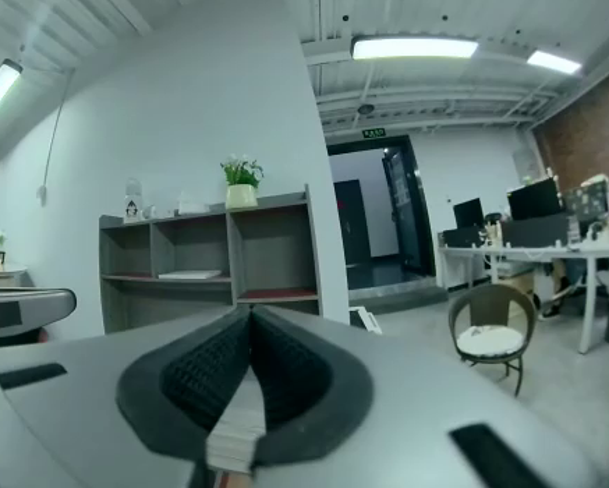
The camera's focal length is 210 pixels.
Verify: the spot at (81, 64) has smaller depth from the camera than the spot at (397, 122). Return a boolean.

True

How distant is the spot at (392, 82) from the spot at (311, 13)? [centimeters] Leave out the unit.

139.4

quick check: the spot at (258, 278) or the spot at (392, 82) closer to cam?

spot at (258, 278)

How far into the scene is the spot at (371, 319), counting from the camera? [centimeters] Leave out the unit.

150.7

Camera distance of the spot at (137, 244)? [centimeters] Leave out the unit.

72.2

If I'm looking through this camera, how far away is the spot at (311, 13)? [centimeters] Leave out the unit.

109.3

If I drew a straight line from the spot at (81, 64) to the spot at (258, 278), how long would it be? [centimeters] Leave out the unit.

241.6

